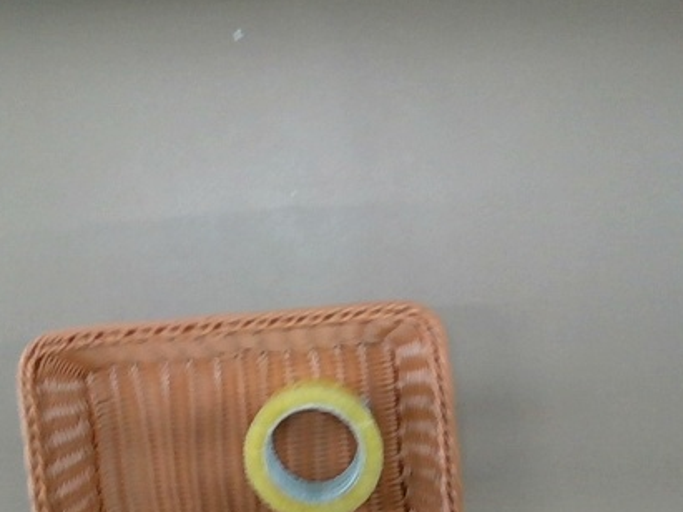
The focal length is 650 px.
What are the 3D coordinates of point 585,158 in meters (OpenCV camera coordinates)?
(0.210, -0.083, 0.586)

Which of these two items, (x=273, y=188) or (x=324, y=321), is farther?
(x=273, y=188)

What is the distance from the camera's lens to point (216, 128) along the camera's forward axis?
0.565m

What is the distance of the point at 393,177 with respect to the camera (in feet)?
1.883

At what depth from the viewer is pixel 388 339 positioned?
558 millimetres

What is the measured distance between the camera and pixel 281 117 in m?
0.570

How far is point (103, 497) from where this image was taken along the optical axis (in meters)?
0.539

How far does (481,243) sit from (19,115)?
420 millimetres

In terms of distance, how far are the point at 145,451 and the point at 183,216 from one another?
0.687ft

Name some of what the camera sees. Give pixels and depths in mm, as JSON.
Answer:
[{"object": "basket", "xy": [67, 459], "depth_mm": 512}, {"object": "tape", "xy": [314, 452], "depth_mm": 557}]

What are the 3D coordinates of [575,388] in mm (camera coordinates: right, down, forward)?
(206, 117, 577)

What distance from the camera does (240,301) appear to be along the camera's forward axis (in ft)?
1.840

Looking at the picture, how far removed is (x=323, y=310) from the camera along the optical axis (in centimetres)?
50.7

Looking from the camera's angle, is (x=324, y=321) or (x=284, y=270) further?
(x=284, y=270)

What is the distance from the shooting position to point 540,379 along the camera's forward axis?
575mm

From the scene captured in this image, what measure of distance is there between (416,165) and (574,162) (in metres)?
0.137

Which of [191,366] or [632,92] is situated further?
[632,92]

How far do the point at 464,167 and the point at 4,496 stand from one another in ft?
1.651
